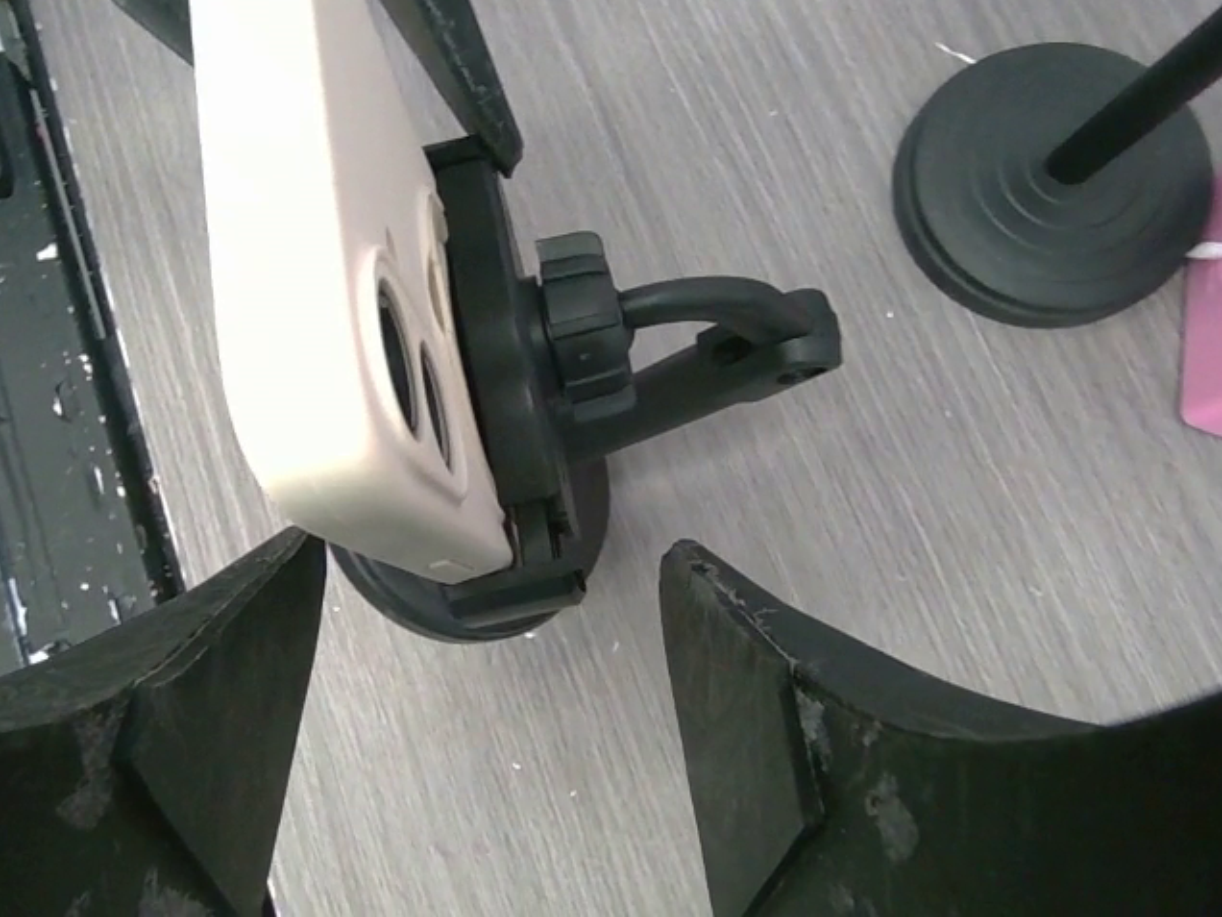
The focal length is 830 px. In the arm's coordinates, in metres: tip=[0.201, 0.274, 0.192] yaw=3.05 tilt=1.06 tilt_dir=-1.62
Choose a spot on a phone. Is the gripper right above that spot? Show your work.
Phone: at (339, 348)
Spot straight below the gripper: (487, 552)
Error right in the picture ≈ -0.004 m
Error up in the picture ≈ 0.013 m
Picture right, in the arm's axes = (cos(yaw), sin(yaw)) = (cos(3.05), sin(3.05)) = (-0.996, 0.091)
Picture up, in the arm's axes = (-sin(yaw), cos(yaw)) = (-0.091, -0.996)
Move = error right × picture right + error up × picture up = -0.004 × (-0.996, 0.091) + 0.013 × (-0.091, -0.996) = (0.003, -0.013) m
Target = tip + move = (0.201, 0.274) + (0.003, -0.013) = (0.204, 0.261) m
Distance to move = √(0.003² + (-0.013)²) = 0.013 m
Lined up (within 0.02 m)? 0.013 < 0.02, so yes
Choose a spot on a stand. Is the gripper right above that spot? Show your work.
Stand: at (1051, 204)
Spot straight below the gripper: (487, 552)
Error right in the picture ≈ 0.195 m
Error up in the picture ≈ 0.138 m
Picture right, in the arm's axes = (cos(yaw), sin(yaw)) = (cos(3.05), sin(3.05)) = (-0.996, 0.091)
Picture up, in the arm's axes = (-sin(yaw), cos(yaw)) = (-0.091, -0.996)
Move = error right × picture right + error up × picture up = 0.195 × (-0.996, 0.091) + 0.138 × (-0.091, -0.996) = (-0.207, -0.120) m
Target = tip + move = (0.201, 0.274) + (-0.207, -0.120) = (-0.006, 0.154) m
Distance to move = √((-0.207)² + (-0.120)²) = 0.239 m
Lined up (within 0.02 m)? 0.239 ≥ 0.02, so no
